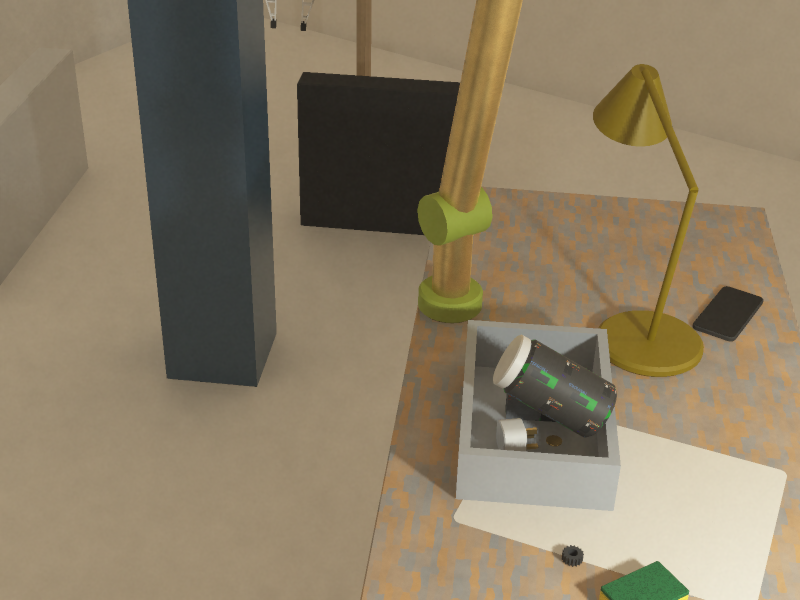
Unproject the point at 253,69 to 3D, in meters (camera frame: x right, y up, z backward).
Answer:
(-0.345, 0.543, -2.815)

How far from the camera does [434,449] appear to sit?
160.6 cm

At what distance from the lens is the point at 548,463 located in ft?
4.855

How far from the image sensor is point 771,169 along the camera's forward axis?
433.0 centimetres

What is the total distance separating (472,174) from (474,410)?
34.0cm

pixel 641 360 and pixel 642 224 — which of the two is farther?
pixel 642 224

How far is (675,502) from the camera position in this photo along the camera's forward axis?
1529 millimetres

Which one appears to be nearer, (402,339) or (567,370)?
(567,370)

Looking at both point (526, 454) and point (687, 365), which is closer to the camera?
point (526, 454)

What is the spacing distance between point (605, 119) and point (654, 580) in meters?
0.720

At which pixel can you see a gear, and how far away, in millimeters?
(572, 555), 1445 millimeters

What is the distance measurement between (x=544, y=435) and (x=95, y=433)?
5.506ft

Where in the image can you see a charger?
(514, 435)

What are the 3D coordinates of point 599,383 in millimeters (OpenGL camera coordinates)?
(256, -107, -1533)

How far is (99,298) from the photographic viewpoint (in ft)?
11.537

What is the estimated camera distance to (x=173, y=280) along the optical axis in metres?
3.016

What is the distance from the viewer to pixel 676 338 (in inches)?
71.19

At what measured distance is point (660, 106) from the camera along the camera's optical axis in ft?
5.570

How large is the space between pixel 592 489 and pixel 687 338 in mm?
409
